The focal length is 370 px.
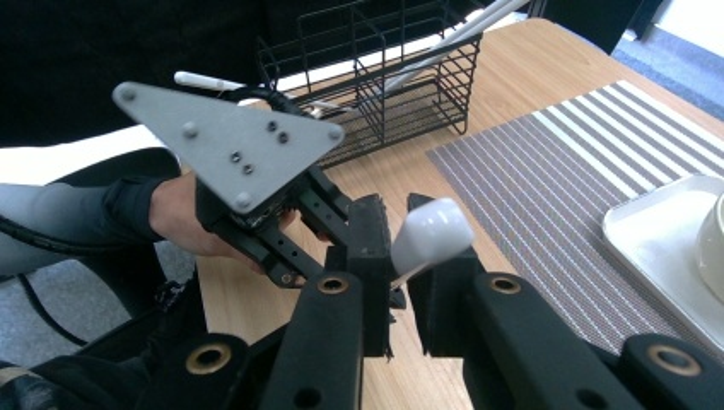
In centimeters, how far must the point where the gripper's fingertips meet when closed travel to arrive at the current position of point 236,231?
12.9

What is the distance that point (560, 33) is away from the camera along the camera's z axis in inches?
22.47

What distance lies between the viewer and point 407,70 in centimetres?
36.9

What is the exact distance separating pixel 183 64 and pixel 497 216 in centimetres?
110.4

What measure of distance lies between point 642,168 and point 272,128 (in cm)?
40.8

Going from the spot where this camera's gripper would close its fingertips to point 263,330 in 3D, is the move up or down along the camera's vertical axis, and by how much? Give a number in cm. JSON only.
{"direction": "down", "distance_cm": 10.1}

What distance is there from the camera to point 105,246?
11.56 inches

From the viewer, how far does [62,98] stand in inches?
41.85

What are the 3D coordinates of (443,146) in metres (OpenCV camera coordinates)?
(0.096, -0.068, 0.436)

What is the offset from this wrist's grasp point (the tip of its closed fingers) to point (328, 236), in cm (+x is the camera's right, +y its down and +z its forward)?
(-2.9, 1.4, 12.1)

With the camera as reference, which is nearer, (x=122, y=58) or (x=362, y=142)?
(x=362, y=142)

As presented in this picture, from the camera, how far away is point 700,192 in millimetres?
365

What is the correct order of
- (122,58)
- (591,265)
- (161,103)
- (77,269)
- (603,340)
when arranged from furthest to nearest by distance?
1. (77,269)
2. (122,58)
3. (591,265)
4. (603,340)
5. (161,103)

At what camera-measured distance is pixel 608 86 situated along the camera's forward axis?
0.482 metres

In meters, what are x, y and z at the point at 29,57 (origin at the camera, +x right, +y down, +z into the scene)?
(-0.861, -0.382, 0.959)

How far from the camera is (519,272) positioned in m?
0.330

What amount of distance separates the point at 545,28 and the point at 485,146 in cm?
30.0

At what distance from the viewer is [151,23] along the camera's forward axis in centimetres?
100.4

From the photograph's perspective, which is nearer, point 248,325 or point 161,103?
point 161,103

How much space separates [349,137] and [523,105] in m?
0.226

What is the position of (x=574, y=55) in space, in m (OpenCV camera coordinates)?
(0.307, -0.215, 0.531)

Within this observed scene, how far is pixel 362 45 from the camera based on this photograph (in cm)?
134.3

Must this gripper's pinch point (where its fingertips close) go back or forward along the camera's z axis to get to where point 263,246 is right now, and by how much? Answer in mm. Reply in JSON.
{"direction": "forward", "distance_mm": 107}

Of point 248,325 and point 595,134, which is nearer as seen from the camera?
point 248,325

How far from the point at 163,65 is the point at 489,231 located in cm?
111.9

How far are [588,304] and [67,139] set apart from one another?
1443mm

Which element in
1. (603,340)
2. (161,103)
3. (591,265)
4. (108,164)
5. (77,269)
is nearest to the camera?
(161,103)
